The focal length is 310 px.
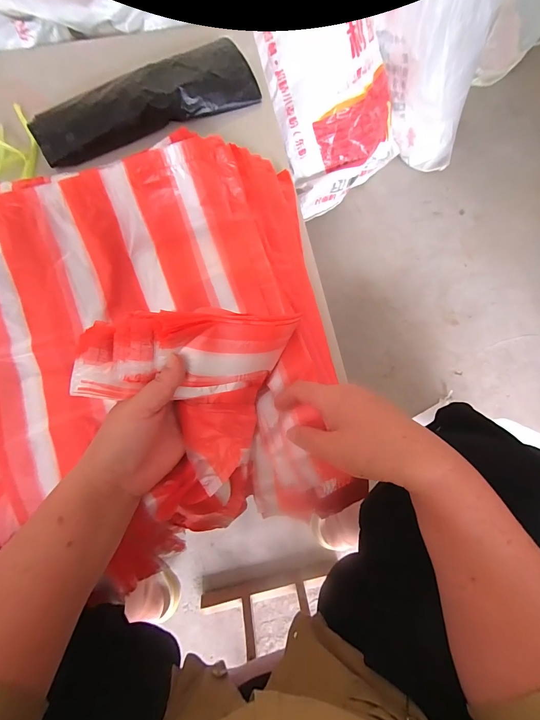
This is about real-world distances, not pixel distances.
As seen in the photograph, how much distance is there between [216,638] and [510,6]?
2017 millimetres

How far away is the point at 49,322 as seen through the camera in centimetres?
34.3

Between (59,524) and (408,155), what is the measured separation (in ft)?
4.044

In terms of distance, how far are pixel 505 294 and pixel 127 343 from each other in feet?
3.417

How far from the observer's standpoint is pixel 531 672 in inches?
8.07

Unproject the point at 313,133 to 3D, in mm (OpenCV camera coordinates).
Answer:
(109, -568, 778)

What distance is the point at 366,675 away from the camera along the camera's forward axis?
29.7 centimetres

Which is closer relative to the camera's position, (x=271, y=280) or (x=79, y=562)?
(x=79, y=562)

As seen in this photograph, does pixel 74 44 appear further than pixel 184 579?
No

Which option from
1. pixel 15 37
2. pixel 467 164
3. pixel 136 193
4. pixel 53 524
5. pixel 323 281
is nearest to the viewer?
pixel 53 524

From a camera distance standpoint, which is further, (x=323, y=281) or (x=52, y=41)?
(x=323, y=281)

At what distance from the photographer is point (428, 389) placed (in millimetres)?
833

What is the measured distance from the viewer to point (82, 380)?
9.82 inches

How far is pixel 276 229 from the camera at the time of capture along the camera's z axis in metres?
0.431

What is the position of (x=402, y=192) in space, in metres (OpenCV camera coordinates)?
(0.417, -0.529, 0.977)

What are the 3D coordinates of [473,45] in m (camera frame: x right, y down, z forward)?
(0.506, -0.780, 0.768)

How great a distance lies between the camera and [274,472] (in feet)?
1.101

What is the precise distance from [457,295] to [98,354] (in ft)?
3.091

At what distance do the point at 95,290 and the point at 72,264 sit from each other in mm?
38

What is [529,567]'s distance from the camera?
0.714 ft

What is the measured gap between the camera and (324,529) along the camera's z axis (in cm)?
66.7

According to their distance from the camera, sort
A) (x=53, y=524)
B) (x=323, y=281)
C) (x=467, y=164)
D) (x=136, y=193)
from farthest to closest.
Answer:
(x=467, y=164), (x=323, y=281), (x=136, y=193), (x=53, y=524)

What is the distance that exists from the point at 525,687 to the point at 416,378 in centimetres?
69.7
